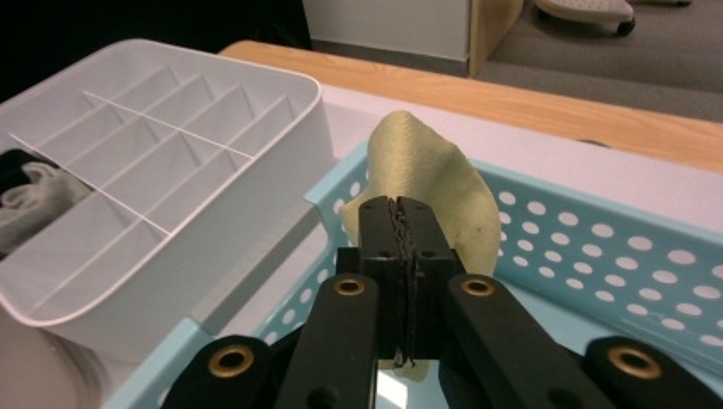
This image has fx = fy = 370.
Comparing the point at (120, 101) and the point at (561, 263), the smaller distance from the camera belongs to the point at (561, 263).
Of the point at (292, 69) and the point at (190, 232), the one in front from the camera's view is the point at (190, 232).
The point at (701, 237) appears at a camera distance of 14.8 cm.
